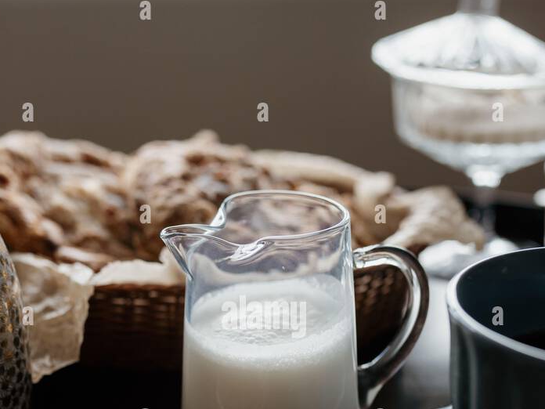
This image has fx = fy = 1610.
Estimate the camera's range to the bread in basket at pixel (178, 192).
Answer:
I'd estimate 78.6 cm.
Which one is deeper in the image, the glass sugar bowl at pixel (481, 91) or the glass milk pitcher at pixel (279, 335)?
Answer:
The more distant is the glass sugar bowl.
